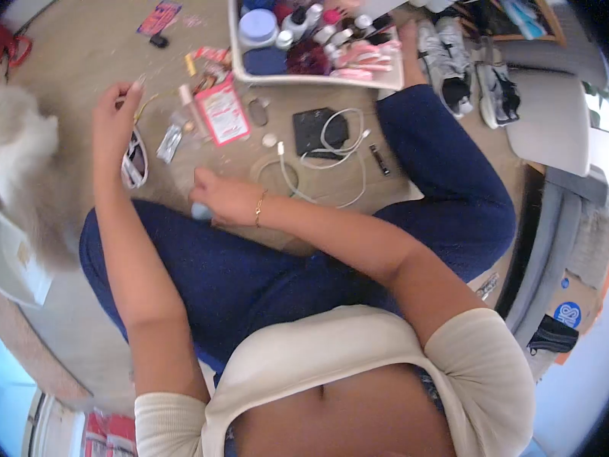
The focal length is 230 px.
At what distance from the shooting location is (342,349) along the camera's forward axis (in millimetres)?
176

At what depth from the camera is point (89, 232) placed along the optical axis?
22.9cm

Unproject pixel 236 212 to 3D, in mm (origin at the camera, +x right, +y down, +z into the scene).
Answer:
(-88, -21, 298)

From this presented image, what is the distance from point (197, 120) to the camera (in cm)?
33.1

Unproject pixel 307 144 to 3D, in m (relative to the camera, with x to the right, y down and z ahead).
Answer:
(0.008, -0.155, 0.413)

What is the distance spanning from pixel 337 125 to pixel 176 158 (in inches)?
11.87

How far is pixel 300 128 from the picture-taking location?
1.319 feet

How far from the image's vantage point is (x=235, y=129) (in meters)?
0.36

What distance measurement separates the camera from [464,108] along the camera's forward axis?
421 millimetres

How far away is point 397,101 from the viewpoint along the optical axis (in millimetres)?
439

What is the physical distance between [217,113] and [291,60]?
15.1 cm

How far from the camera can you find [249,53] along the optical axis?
0.848 ft

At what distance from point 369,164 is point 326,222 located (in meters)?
0.25

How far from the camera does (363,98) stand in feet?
1.44

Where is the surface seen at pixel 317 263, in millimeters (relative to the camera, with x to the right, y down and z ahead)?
(19, 50, 337)
